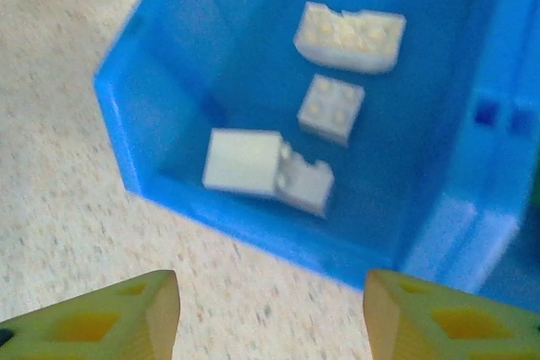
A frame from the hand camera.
Prompt: Compute the depth of the blue tray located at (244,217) in camera coordinates. Round it. Tell me briefly.
Response: Roughly 0.18m.

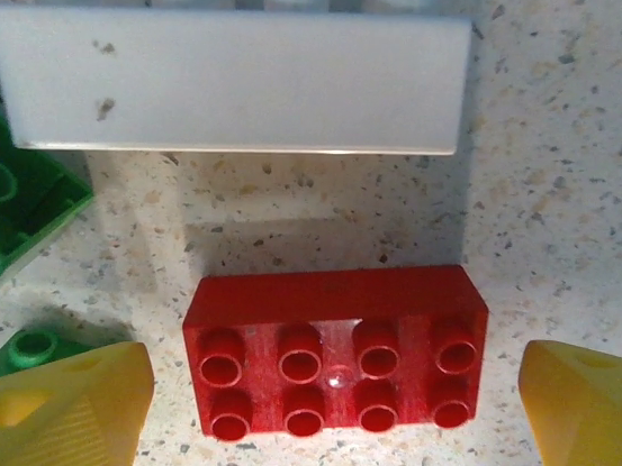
Prompt: Compute the depth of the white brick located at (232,79) in camera coordinates. Round it. Tell me briefly.
Response: Roughly 0.06m.

